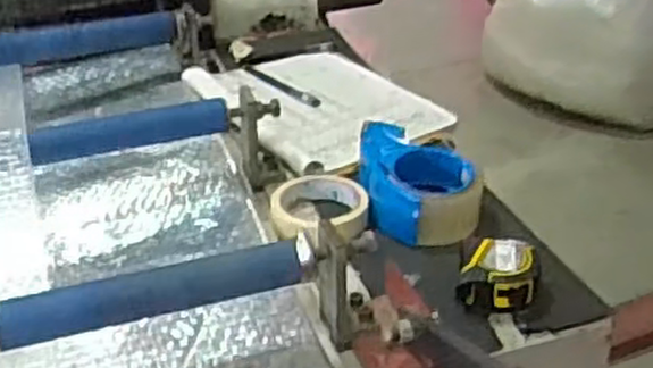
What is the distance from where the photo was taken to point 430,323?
69.5 cm

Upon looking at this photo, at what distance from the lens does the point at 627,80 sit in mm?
2453

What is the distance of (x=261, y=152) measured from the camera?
965 millimetres

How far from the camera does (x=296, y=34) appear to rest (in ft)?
4.237

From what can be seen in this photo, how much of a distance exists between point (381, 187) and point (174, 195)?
21.7 centimetres

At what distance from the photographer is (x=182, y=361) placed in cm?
70.9

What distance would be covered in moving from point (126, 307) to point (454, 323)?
0.278 metres

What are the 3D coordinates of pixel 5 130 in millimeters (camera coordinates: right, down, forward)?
(-316, -52, 880)

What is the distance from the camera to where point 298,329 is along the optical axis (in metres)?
0.733

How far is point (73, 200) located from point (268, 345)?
1.050 feet

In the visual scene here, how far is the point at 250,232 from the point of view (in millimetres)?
850

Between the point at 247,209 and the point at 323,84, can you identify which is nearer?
the point at 247,209

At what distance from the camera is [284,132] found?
40.34 inches

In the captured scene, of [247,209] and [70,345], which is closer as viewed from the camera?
[70,345]

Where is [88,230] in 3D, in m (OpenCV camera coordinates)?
(-0.235, 0.046, 0.881)

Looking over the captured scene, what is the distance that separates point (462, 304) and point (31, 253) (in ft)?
1.183

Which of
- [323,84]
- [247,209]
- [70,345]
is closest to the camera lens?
[70,345]

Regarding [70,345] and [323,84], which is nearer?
[70,345]

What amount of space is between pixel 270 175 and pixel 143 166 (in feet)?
0.476

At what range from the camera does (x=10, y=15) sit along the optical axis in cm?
117.9

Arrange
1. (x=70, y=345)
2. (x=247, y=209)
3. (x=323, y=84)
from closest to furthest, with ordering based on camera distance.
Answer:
(x=70, y=345)
(x=247, y=209)
(x=323, y=84)

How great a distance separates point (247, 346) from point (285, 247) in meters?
0.101

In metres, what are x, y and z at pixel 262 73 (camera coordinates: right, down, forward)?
(-0.084, -0.145, 1.187)
